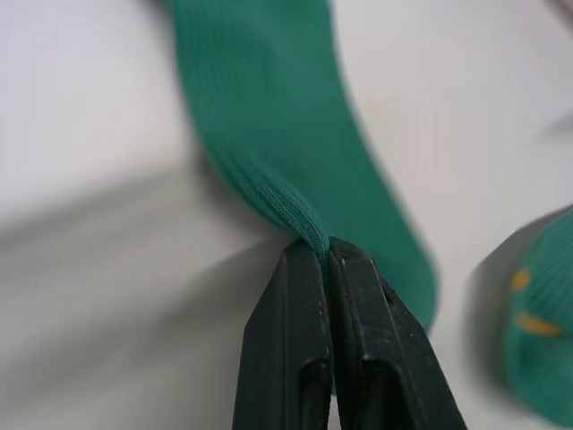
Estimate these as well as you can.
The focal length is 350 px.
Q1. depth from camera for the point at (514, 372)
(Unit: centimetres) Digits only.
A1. 13.6

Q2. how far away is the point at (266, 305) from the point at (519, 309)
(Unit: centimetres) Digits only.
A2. 12.7

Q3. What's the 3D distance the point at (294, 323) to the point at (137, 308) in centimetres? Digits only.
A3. 5.5

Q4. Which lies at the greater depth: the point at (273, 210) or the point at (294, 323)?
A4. point at (273, 210)

